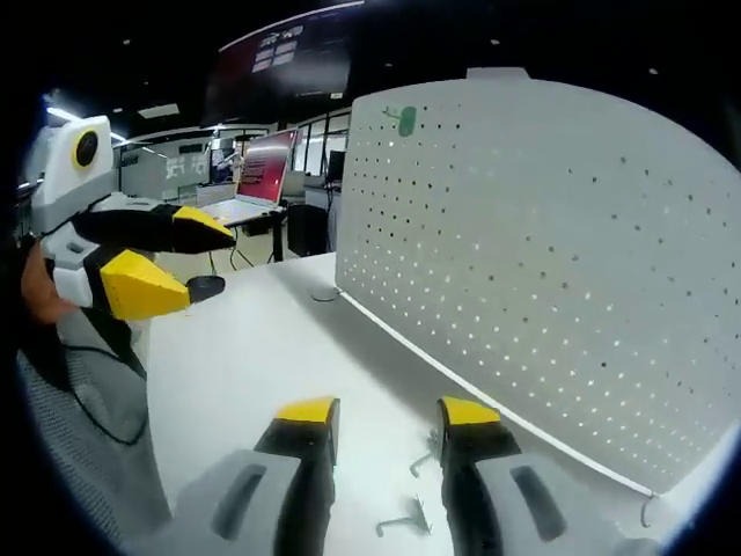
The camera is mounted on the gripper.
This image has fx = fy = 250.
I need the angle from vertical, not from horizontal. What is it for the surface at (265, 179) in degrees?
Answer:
14°.
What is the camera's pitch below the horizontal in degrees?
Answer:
25°.
